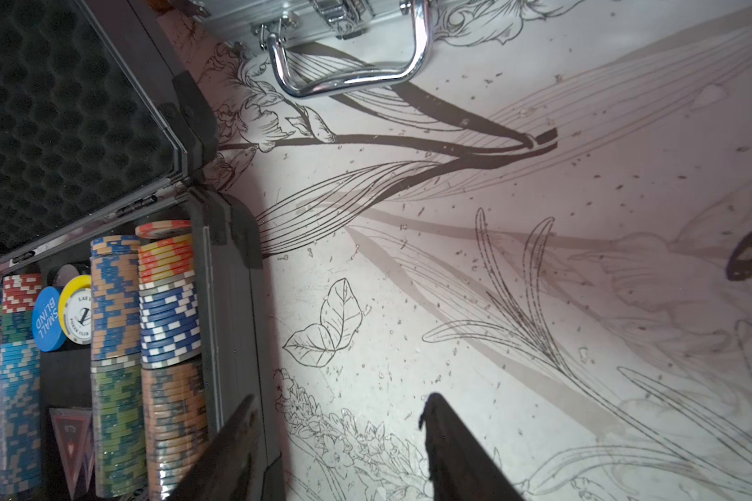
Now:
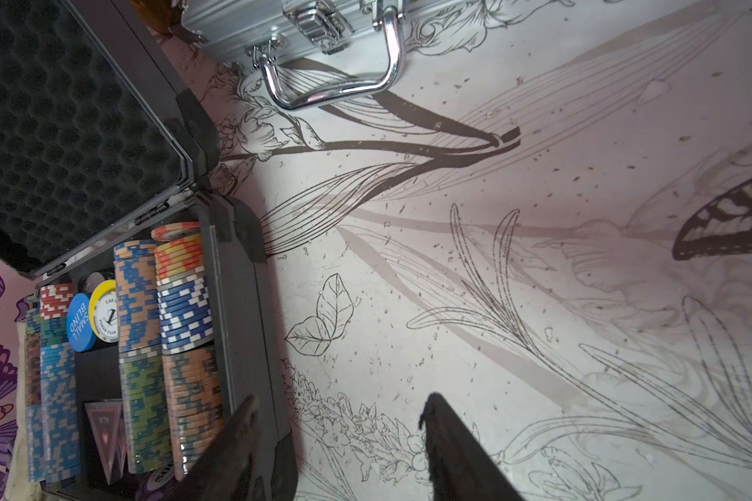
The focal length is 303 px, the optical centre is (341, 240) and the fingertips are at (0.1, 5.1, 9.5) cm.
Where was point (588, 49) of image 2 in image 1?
[637, 47]
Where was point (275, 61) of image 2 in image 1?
[285, 43]
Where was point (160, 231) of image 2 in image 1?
[146, 228]
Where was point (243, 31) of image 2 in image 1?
[252, 6]
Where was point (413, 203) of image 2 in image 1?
[433, 205]
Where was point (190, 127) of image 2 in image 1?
[187, 114]
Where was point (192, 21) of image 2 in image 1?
out of view
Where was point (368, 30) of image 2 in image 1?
[390, 14]
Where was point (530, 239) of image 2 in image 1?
[566, 250]
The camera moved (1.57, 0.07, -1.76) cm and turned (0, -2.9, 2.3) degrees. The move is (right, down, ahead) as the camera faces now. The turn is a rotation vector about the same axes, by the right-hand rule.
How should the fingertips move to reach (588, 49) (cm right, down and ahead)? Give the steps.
Same point in image 1: (637, 47)
Lens distortion: small
With the camera's turn undone = (637, 47) rotated by (0, 2.9, -2.3) degrees = (660, 24)
Shift in x = 660 - 588 = 72 px
Pixels from centre = 660 - 341 = 319 px
Depth = (focal length * move right - pixels from centre * move ahead) / shift = (303 * 1.57 - 319 * (-1.76)) / 72 = (475.71 - (-561.44)) / 72 = 1037.15 / 72 = 14.4 cm
Right of the camera ≈ 11.8 cm
Down from the camera ≈ -8.5 cm
Offset = (right, down, depth) - fingertips = (11.8, -8.5, 14.4) - (0.1, 5.1, 9.5) = (11.7, -13.6, 4.9) cm
Between the fingers? no
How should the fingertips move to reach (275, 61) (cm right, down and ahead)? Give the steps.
Same point in image 1: (285, 43)
Lens distortion: small
With the camera's turn undone = (285, 43) rotated by (0, 2.9, -2.3) degrees = (293, 47)
Shift in x = 293 - 275 = 18 px
Pixels from centre = 293 - 341 = -48 px
Depth = (focal length * move right - pixels from centre * move ahead) / shift = (303 * 1.57 - (-48) * (-1.76)) / 18 = (475.71 - 84.48) / 18 = 391.23 / 18 = 21.7 cm
Right of the camera ≈ -4.7 cm
Down from the camera ≈ -11.9 cm
Offset = (right, down, depth) - fingertips = (-4.7, -11.9, 21.7) - (0.1, 5.1, 9.5) = (-4.8, -17.0, 12.2) cm
Between the fingers? no
